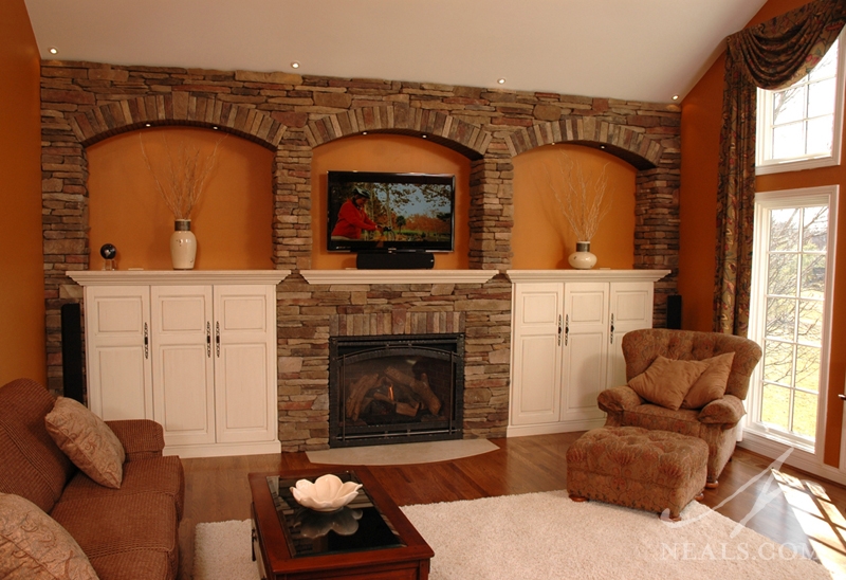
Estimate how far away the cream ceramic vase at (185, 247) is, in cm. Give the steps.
Edges: (183, 218), (183, 269)
Actual span ≈ 38.8 cm
Apparent span = 269 − 218 = 51 px
Focal length ≈ 670 px
Distance from the camera = focal length × actual span ÷ apparent span = 670 × 38.8 ÷ 51 = 509.7 cm
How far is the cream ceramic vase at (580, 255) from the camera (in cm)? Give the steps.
Edges: (567, 258), (597, 258)
Actual span ≈ 26.3 cm
Apparent span = 597 − 567 = 30 px
Distance from the camera = focal length × actual span ÷ apparent span = 670 × 26.3 ÷ 30 = 587.4 cm
